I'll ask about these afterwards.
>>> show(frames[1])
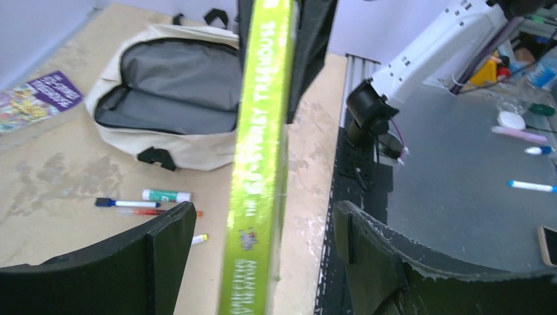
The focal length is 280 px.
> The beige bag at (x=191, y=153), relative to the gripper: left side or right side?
left
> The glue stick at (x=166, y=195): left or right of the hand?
left
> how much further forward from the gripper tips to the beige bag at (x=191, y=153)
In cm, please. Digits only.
27.9
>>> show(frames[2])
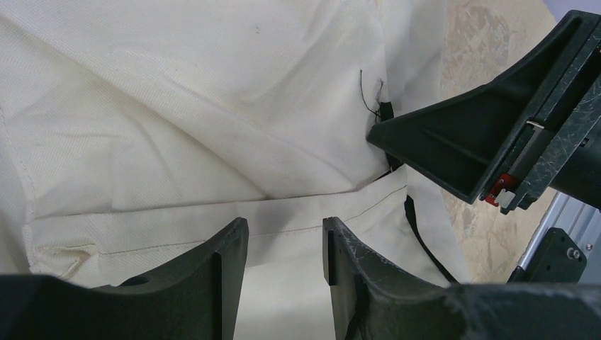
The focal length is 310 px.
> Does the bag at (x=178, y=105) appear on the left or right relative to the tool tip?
left
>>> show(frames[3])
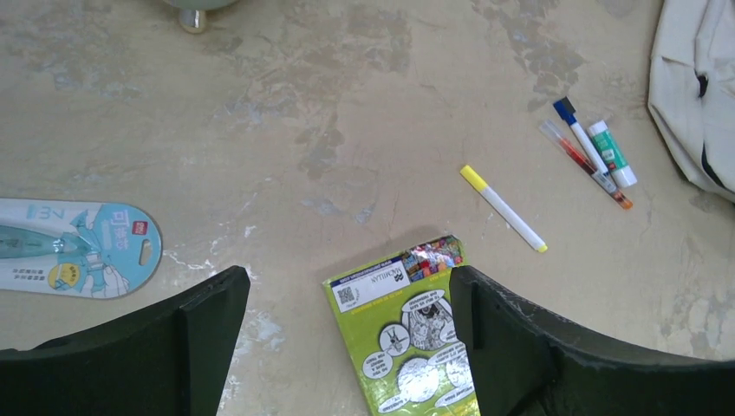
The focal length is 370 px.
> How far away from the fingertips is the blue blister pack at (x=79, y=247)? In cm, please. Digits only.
28.6
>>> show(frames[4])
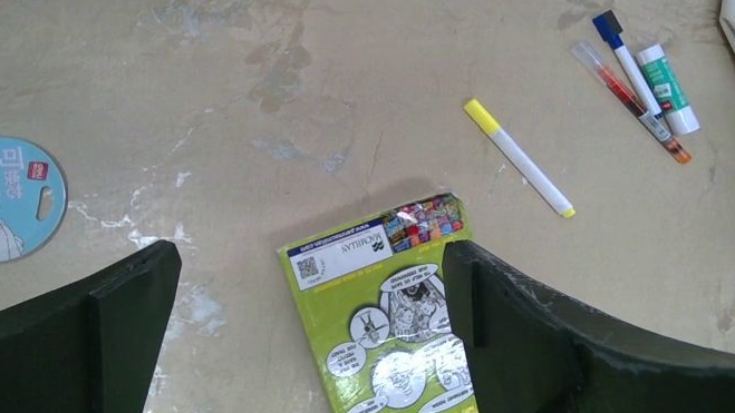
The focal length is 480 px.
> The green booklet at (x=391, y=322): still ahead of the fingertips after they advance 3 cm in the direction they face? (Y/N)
Y
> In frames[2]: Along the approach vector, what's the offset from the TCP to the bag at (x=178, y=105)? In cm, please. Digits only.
4.0
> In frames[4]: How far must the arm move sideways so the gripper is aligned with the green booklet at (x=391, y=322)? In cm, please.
4.1 to the right
